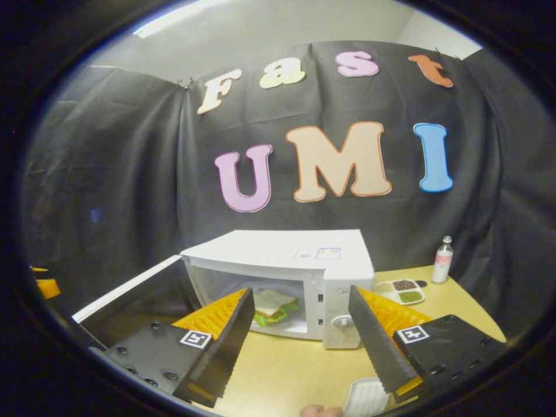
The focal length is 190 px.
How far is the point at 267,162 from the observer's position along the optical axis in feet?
2.288

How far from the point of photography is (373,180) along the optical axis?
570 millimetres

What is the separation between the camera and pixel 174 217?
0.868 meters

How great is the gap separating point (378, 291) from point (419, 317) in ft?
1.668

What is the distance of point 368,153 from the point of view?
1.838ft

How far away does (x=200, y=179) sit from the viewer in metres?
0.832

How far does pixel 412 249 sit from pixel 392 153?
42.1cm

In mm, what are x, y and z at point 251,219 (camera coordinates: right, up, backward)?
(-110, -53, -759)

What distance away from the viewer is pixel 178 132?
32.46 inches

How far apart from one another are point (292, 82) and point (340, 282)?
826 mm

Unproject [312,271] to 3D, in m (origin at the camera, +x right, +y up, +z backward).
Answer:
(0.055, -0.118, -0.281)

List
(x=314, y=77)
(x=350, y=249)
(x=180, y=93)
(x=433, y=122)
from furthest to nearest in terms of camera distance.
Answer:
(x=180, y=93), (x=314, y=77), (x=433, y=122), (x=350, y=249)

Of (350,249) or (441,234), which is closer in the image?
(350,249)

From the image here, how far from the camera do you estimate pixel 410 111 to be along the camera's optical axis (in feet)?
1.529

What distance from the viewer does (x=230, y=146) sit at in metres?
0.751

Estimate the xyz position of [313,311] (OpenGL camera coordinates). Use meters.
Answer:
(0.063, -0.226, -0.298)

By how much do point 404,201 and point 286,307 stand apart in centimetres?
55.2

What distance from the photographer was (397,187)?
0.544 m

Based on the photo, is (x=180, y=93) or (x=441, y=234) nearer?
(x=441, y=234)

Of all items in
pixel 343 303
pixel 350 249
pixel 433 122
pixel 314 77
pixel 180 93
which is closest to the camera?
pixel 343 303

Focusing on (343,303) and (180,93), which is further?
(180,93)

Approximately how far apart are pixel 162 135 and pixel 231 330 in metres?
1.033

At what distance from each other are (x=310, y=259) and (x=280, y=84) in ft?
2.566
